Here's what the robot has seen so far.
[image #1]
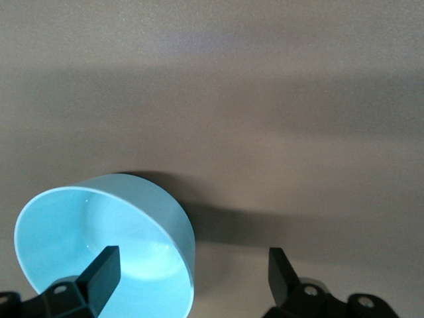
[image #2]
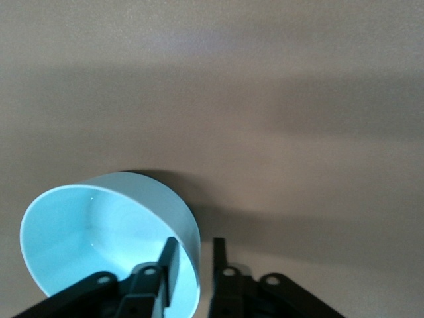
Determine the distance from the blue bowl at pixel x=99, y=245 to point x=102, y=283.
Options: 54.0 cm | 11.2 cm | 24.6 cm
11.2 cm
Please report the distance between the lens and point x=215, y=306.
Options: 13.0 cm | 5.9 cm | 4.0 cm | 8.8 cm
8.8 cm
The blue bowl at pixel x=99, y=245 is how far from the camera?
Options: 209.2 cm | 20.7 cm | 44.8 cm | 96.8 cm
20.7 cm
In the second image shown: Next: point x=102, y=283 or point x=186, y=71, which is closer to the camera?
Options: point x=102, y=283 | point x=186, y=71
point x=102, y=283
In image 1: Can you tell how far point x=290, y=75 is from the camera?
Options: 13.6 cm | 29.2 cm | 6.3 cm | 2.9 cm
13.6 cm
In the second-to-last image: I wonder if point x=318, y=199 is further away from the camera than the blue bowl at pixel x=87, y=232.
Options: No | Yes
No
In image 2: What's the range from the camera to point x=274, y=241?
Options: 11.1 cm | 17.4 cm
17.4 cm
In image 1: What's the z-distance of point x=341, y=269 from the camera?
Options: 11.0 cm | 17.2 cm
17.2 cm
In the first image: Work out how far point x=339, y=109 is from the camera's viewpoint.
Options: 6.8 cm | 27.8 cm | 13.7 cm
13.7 cm
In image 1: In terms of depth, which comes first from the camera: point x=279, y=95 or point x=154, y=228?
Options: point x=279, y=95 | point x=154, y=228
point x=279, y=95
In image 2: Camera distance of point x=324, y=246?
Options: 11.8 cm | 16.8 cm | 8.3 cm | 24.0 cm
16.8 cm
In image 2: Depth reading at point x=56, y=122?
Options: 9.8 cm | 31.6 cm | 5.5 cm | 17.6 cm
17.6 cm
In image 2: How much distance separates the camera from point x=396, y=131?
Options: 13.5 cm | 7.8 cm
13.5 cm
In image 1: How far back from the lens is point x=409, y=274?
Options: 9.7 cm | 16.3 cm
16.3 cm
